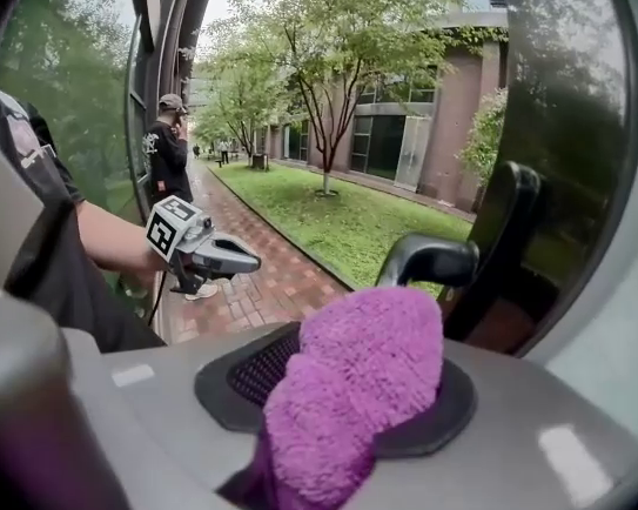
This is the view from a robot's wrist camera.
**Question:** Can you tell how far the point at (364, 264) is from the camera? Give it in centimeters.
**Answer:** Approx. 198.4cm

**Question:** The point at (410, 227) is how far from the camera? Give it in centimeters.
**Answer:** Approx. 286.5cm

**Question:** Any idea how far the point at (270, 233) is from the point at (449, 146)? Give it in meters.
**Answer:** Approx. 5.658m

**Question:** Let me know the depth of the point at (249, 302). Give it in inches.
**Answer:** Approx. 59.7in

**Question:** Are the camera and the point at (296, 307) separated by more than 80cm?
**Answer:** Yes

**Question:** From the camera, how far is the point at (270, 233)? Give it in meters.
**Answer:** Approx. 2.610m

